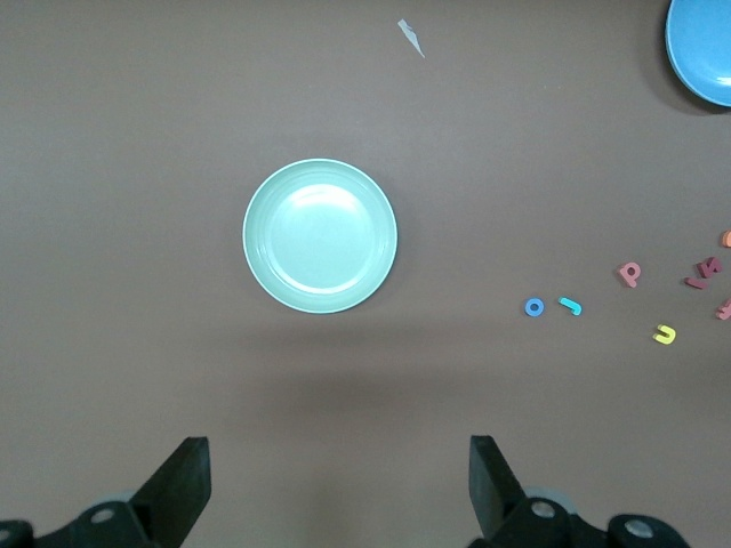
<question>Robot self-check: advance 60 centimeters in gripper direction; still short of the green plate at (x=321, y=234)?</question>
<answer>no</answer>
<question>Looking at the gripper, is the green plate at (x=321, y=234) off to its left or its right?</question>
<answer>left</answer>
